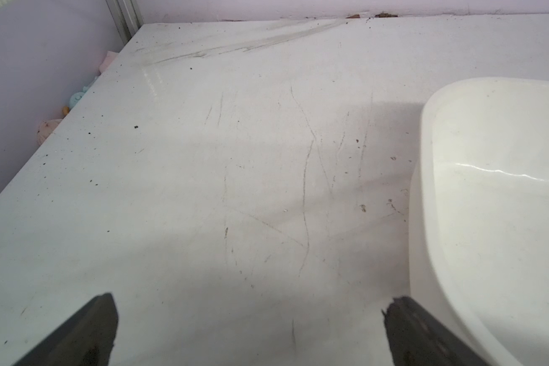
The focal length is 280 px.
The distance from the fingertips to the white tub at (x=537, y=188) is 223 millimetres.
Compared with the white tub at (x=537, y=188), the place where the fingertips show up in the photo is lower.
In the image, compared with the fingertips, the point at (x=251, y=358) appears lower.
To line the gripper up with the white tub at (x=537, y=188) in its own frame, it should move 197 millimetres to the right and 22 millimetres down.
